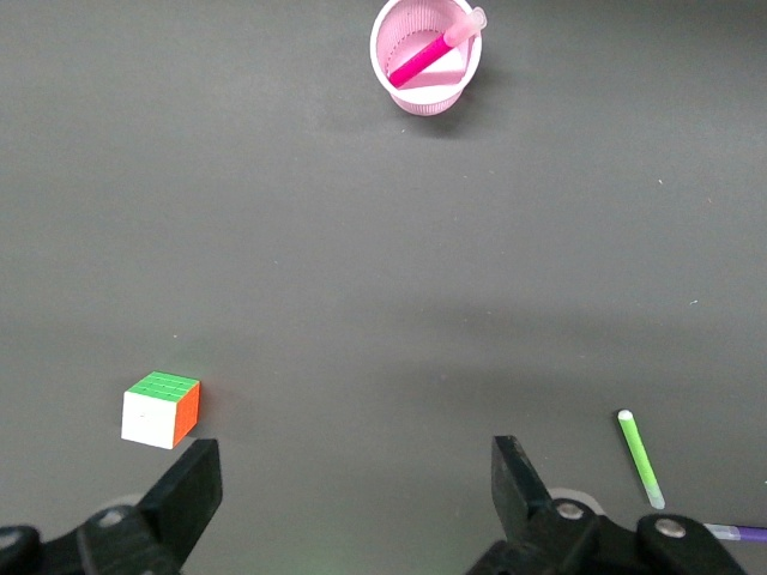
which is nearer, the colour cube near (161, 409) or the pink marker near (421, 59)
I'd say the pink marker.
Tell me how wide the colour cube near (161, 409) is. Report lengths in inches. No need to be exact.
Looks like 3 in.
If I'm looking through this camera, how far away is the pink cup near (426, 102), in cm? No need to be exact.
39 cm, roughly.
